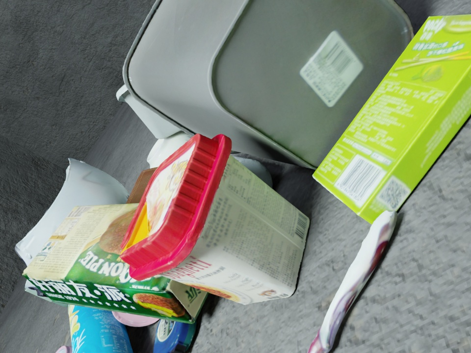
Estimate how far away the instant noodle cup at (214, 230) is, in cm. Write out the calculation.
Edges: (140, 198), (306, 236)
Real span ≈ 14.3 cm
Apparent span = √((306 - 140)² + (236 - 198)²) = 170 px
Focal length ≈ 450 px
Depth = focal length · real span / apparent span = 450 · 14.3 / 170 = 37.9 cm
